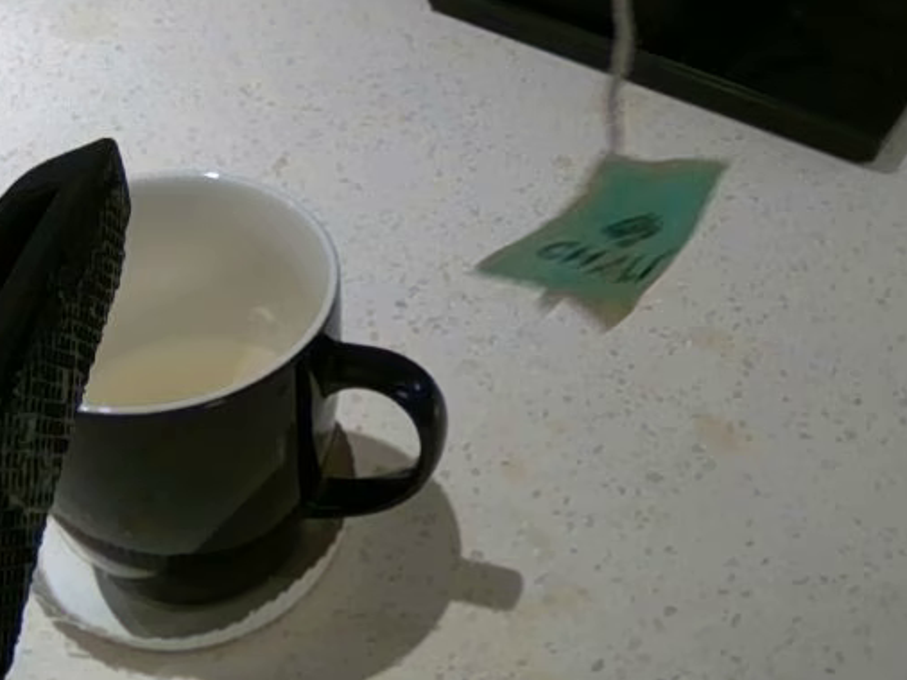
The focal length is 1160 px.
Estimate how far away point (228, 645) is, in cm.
32.3
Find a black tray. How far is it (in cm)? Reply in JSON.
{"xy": [816, 61], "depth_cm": 53.7}
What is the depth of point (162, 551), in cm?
30.7
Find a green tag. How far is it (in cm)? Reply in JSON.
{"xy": [610, 241], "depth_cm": 46.4}
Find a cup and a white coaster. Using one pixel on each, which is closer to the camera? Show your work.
Cup: at (196, 483), depth ≈ 28.4 cm
White coaster: at (164, 627), depth ≈ 32.1 cm
Depths: 28.4 < 32.1
Answer: cup
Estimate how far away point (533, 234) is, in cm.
46.7
